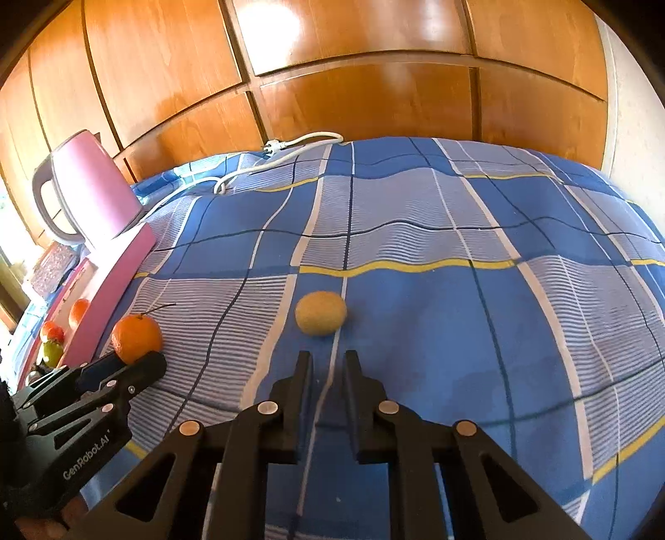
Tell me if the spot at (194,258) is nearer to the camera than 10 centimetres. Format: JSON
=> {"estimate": false}
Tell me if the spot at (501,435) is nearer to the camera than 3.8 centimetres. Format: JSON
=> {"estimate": false}
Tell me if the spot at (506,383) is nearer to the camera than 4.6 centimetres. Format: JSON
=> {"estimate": false}
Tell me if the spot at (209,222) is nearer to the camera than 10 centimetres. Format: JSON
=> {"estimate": false}
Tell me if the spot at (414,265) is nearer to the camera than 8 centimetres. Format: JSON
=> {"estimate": false}
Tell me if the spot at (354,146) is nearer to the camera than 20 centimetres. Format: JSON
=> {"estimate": false}
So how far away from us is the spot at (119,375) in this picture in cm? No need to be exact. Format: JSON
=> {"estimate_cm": 11}
